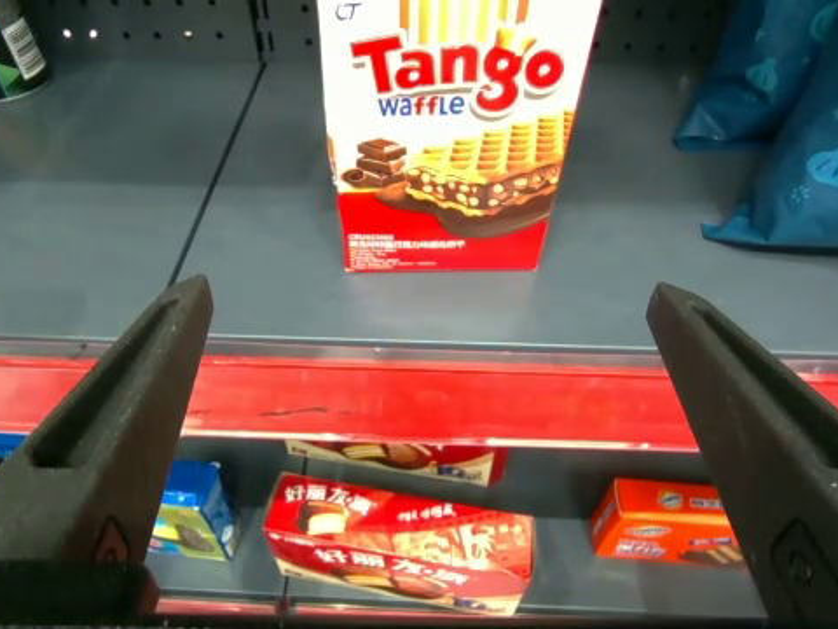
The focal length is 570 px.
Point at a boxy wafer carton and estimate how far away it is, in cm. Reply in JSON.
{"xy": [447, 130], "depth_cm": 23.1}
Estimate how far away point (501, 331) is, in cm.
25.8
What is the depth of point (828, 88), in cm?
25.7
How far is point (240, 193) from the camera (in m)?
0.33
